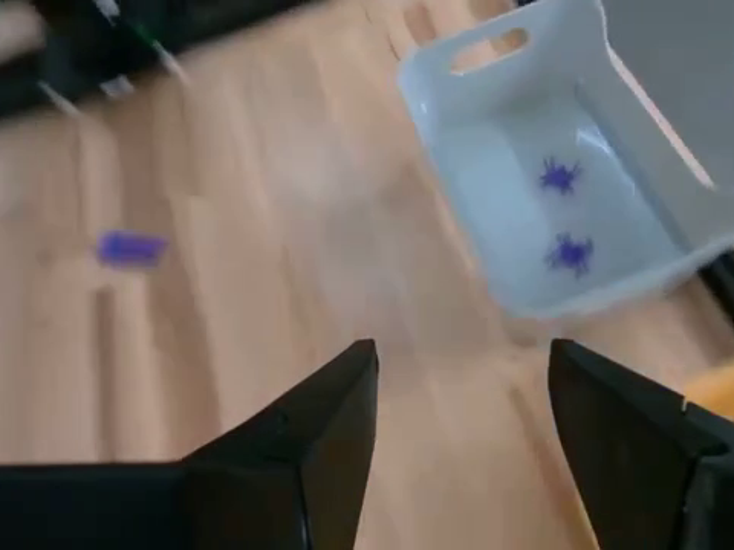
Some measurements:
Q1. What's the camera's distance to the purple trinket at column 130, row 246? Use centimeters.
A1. It's roughly 41.0 cm from the lens.

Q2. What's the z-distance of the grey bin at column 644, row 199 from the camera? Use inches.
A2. 12.0 in from the camera.

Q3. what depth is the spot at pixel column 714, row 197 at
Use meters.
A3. Around 0.240 m.

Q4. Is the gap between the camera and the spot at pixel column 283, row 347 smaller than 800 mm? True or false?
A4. true

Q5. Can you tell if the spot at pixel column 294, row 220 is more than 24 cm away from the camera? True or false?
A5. true

